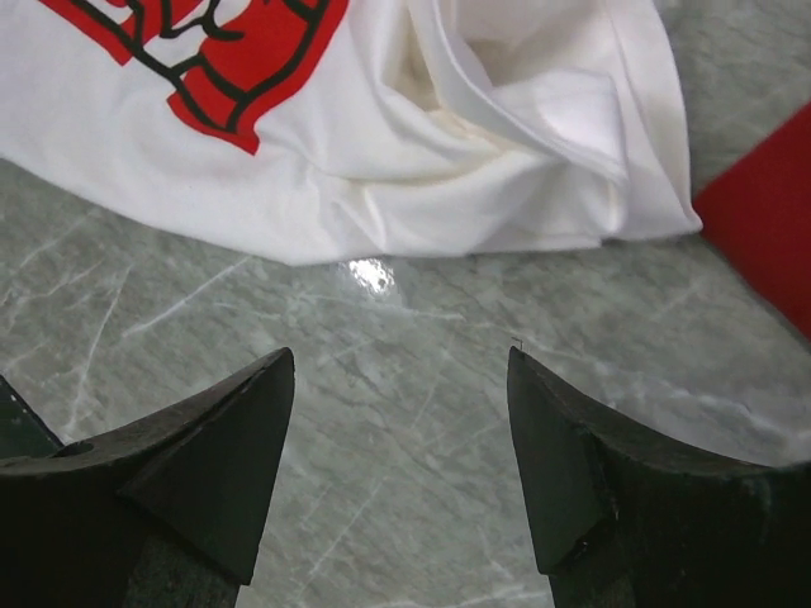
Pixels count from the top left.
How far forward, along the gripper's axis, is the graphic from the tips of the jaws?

186 mm

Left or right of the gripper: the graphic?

Left

